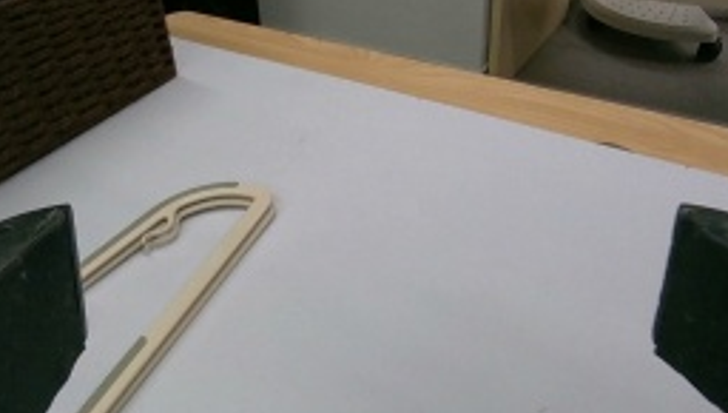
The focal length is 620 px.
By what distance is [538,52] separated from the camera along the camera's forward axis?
6.086 ft

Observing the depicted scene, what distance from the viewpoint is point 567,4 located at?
2032mm

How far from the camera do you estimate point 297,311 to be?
0.34m

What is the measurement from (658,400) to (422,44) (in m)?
1.45

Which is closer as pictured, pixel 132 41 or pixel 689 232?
pixel 689 232

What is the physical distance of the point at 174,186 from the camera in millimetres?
435

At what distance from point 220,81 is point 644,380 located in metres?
0.42

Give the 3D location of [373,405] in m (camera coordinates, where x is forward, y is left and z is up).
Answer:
(0.292, -0.004, -0.093)

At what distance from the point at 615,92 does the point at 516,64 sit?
0.27 meters

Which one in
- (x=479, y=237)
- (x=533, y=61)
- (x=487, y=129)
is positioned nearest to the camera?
(x=479, y=237)

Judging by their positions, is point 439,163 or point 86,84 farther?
point 86,84

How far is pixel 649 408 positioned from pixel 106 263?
30.0 centimetres

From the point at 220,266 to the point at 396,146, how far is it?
0.17 meters

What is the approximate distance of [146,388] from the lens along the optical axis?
302 millimetres

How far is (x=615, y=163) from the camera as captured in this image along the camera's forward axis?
1.403ft

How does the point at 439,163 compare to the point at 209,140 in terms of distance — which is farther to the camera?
the point at 209,140

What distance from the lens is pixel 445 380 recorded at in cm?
30.2

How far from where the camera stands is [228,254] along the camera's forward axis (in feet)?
1.21

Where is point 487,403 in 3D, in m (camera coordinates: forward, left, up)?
(0.292, -0.056, -0.090)

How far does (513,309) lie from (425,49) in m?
1.40

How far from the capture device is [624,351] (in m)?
0.31

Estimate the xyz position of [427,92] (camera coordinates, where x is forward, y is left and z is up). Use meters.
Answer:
(0.548, -0.055, 0.100)

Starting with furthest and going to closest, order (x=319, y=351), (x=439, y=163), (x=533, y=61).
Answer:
(x=533, y=61)
(x=439, y=163)
(x=319, y=351)
